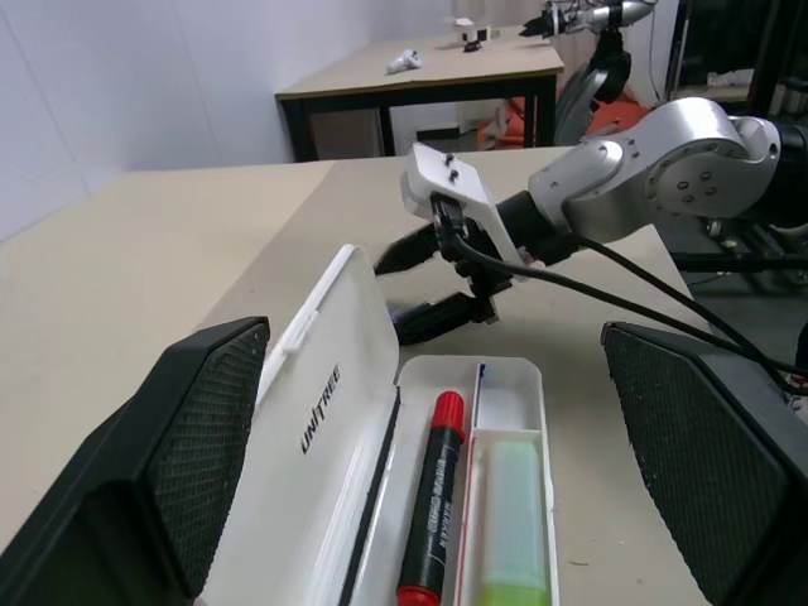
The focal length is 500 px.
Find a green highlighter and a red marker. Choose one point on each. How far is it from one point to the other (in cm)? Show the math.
Green highlighter: at (514, 575), depth ~ 20.4 cm
Red marker: at (419, 581), depth ~ 20.3 cm
Offset in the image plane ~ 3.9 cm
Depth offset = 20.4 - 20.3 = 0.1 cm
Distance = sqrt(offset in the image plane**2 + depth offset**2) = sqrt(3.9**2 + 0.1**2) = 3.9 cm
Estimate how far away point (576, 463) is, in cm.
25.9
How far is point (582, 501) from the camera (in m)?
0.239
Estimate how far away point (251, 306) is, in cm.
43.8
